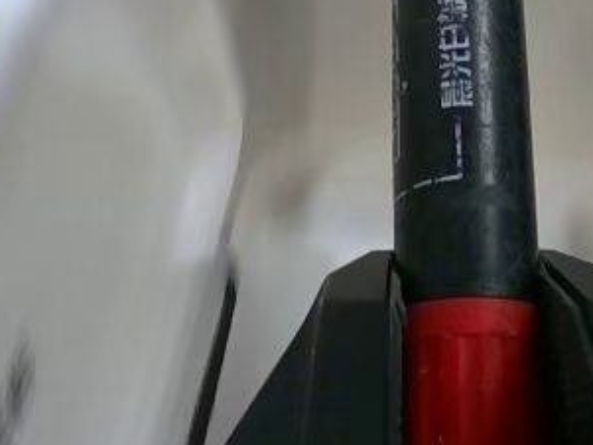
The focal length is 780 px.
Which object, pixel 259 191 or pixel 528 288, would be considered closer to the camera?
pixel 528 288

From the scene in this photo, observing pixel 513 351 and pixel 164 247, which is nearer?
pixel 513 351

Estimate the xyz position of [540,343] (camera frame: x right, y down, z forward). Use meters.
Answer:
(0.027, 0.014, 0.084)

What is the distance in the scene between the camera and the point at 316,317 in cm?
7.9

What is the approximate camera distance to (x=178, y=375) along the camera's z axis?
0.180 metres

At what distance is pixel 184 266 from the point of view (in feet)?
0.601

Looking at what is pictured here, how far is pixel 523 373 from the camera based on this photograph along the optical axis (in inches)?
3.20

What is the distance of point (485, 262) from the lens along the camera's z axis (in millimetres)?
87

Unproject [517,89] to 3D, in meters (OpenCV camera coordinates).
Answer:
(0.028, -0.017, 0.098)

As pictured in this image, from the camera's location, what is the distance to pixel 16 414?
0.391ft

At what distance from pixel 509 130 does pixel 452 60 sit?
0.012 metres

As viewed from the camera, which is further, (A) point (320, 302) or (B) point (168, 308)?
(B) point (168, 308)

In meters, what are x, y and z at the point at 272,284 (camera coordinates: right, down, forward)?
(-0.005, 0.015, 0.190)

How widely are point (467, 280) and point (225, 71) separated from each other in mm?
143

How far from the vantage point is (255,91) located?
21.4 cm

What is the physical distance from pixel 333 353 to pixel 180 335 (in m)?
0.114

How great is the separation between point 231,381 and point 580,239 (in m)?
0.090

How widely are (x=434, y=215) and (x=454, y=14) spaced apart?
0.089ft

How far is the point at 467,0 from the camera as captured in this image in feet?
0.324

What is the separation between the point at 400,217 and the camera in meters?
0.097

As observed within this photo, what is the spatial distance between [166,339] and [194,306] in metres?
0.012
